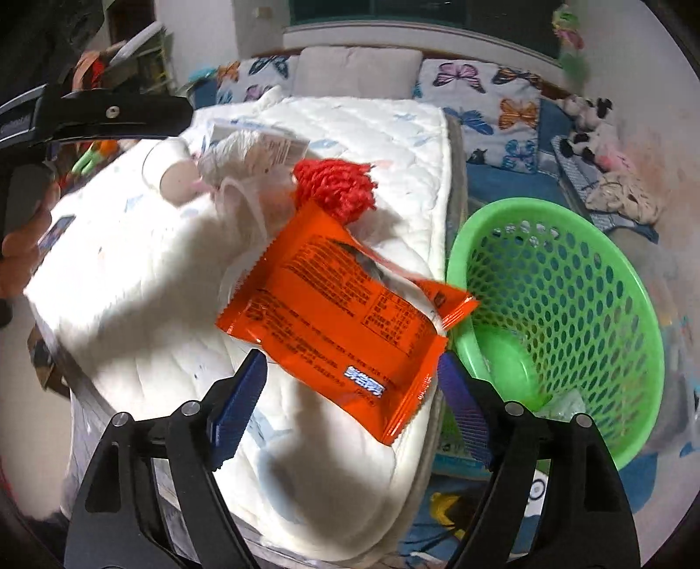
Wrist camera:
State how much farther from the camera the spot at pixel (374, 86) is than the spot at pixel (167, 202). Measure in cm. about 65.5 centimeters
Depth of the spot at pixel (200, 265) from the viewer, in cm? about 19.6 centimeters
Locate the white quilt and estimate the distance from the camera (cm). (153, 285), 18.4 centimeters
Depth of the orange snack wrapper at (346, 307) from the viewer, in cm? about 12.4 centimeters
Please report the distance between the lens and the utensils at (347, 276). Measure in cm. I can't tell, because I don't see any utensils.
